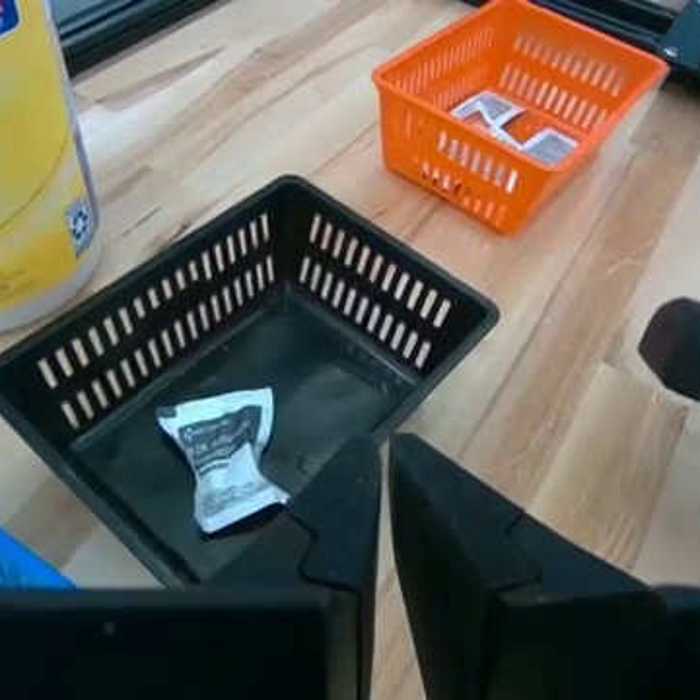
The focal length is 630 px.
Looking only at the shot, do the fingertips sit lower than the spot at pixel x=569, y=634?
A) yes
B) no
B
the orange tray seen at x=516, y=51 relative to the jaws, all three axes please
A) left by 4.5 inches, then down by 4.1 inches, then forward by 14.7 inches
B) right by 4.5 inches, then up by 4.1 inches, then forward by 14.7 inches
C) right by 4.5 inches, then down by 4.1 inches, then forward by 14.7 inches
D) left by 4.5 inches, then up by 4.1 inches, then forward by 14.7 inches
B
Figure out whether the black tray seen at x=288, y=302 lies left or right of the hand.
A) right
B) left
B
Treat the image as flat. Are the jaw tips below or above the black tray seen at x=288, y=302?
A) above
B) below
B
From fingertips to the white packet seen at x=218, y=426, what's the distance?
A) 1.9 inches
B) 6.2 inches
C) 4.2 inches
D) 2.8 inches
B
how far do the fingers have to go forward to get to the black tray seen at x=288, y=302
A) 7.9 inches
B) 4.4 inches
A
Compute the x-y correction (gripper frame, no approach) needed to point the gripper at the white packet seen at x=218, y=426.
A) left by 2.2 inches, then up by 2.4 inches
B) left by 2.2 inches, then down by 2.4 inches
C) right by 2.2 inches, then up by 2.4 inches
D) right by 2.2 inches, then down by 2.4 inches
B
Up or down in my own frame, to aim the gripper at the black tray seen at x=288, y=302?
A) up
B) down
B
